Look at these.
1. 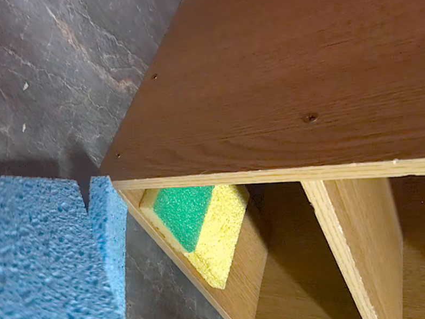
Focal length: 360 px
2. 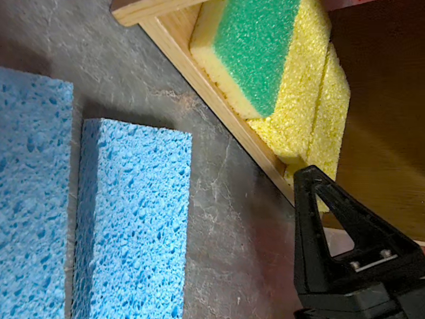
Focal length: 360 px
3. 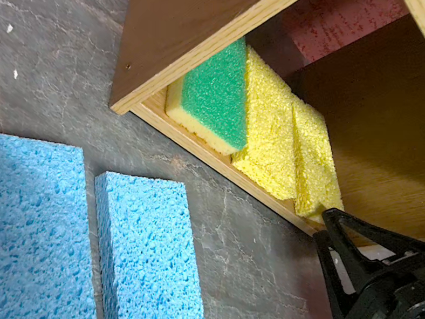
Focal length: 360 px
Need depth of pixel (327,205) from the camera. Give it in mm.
408 millimetres
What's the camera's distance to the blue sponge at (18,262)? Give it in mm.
152 millimetres
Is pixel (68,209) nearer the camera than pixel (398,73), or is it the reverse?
pixel (68,209)
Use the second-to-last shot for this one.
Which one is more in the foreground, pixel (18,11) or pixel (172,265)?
pixel (18,11)
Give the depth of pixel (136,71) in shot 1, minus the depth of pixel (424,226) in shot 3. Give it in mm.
-61 millimetres
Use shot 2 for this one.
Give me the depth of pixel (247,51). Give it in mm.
218 millimetres
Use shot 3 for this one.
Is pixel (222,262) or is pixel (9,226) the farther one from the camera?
pixel (222,262)
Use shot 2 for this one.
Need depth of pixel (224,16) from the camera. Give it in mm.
200 millimetres
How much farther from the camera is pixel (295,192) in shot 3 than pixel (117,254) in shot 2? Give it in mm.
194 millimetres
